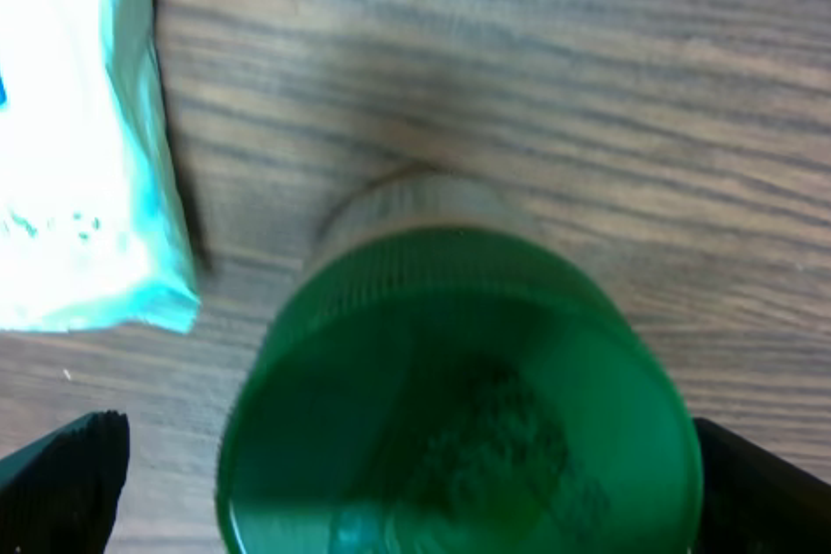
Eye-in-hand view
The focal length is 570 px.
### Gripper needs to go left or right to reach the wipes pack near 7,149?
left

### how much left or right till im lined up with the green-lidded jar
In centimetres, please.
right: 0.7 cm

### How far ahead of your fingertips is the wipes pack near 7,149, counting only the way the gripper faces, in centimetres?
around 5.2 cm

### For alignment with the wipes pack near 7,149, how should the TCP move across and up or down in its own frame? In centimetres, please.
left: 8.9 cm; up: 3.6 cm

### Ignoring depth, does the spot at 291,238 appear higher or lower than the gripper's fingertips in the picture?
higher

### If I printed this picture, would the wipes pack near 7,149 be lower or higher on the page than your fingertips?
higher

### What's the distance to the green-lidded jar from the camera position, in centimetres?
around 6.8 cm

